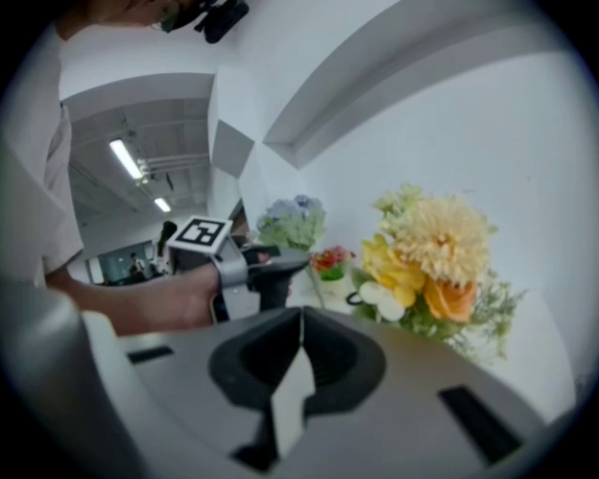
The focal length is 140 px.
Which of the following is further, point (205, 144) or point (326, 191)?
point (205, 144)

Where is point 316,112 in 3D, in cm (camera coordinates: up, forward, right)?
(51.1, 46.5, 6.7)

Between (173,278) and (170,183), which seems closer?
(173,278)

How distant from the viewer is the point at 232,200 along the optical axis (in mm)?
1404

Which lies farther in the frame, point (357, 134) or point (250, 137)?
point (250, 137)

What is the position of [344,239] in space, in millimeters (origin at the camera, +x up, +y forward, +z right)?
(0, 554, 176)

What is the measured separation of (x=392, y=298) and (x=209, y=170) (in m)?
3.58

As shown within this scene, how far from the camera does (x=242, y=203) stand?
1365mm

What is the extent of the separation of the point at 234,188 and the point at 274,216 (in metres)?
1.23

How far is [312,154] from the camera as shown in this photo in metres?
0.57

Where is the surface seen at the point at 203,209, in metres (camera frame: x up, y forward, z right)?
(1.148, 4.973, -3.734)

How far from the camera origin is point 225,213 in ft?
6.29

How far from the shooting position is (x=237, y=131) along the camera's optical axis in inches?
20.93

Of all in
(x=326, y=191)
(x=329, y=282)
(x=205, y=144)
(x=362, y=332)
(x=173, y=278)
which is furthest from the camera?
(x=205, y=144)

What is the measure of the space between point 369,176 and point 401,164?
0.355ft

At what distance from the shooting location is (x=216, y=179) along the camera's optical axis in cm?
204.0

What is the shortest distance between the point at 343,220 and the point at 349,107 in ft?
1.36

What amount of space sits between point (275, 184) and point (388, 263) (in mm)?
596

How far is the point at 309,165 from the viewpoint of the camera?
0.61 m

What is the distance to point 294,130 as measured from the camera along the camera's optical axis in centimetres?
55.0

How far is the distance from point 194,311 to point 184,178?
4.52m

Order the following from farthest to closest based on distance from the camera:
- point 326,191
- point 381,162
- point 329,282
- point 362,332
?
point 326,191, point 329,282, point 381,162, point 362,332

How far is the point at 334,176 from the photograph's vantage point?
0.52 meters
